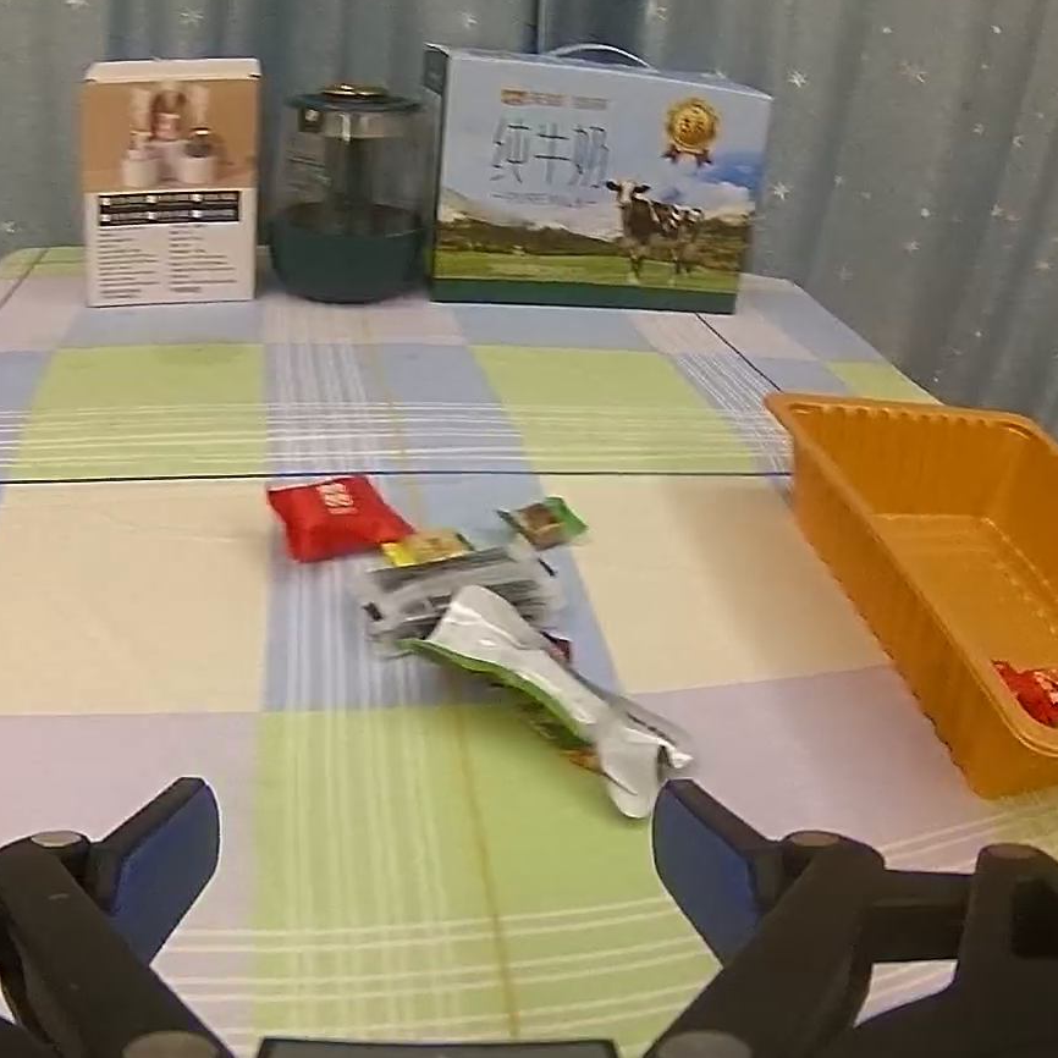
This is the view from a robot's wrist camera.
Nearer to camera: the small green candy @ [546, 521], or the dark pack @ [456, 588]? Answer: the dark pack
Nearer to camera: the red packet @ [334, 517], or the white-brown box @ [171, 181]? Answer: the red packet
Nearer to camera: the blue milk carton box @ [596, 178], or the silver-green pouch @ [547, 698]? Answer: the silver-green pouch
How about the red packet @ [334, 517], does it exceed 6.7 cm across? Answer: no
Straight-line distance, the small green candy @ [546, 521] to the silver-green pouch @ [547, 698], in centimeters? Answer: 14.2 cm
